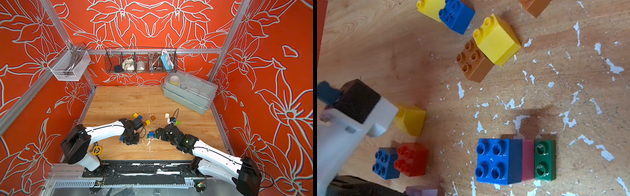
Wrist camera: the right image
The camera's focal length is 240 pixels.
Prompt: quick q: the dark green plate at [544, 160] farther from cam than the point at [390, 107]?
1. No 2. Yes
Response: 1. No

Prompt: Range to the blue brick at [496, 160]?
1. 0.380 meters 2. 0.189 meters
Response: 2. 0.189 meters

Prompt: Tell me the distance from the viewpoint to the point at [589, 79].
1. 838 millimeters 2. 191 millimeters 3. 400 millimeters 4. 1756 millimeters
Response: 2. 191 millimeters

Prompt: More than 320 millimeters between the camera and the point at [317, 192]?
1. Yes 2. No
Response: 2. No

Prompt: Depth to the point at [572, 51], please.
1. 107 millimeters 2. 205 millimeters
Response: 2. 205 millimeters

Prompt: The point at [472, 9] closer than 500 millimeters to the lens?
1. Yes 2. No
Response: 1. Yes

